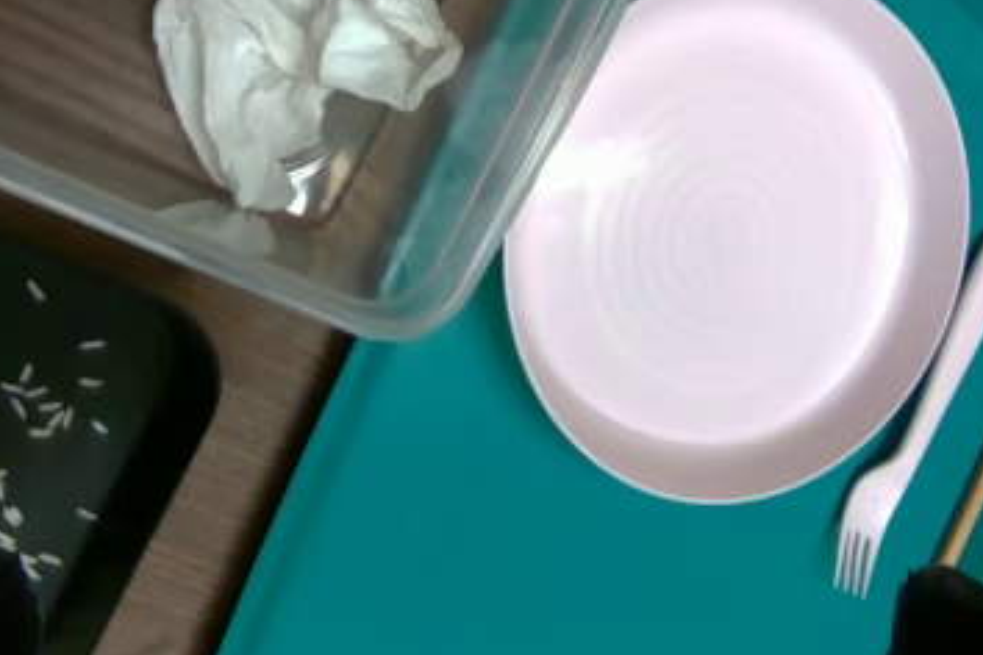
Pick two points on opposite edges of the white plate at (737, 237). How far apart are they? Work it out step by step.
Actual size ≈ 18.9 cm
Edge pixels: (622, 476), (877, 1)
Size in the image = √((877 − 622)² + (476 − 1)²) = 539 px
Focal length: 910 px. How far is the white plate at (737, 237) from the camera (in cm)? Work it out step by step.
Depth = focal length × actual size / size in the image = 910 × 18.9 / 539 = 31.9 cm
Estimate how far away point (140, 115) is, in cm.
26.2
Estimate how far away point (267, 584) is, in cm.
29.4
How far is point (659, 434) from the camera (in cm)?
32.8
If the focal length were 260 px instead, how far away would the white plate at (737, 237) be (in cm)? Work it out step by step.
Depth = focal length × actual size / size in the image = 260 × 18.9 / 539 = 9.1 cm
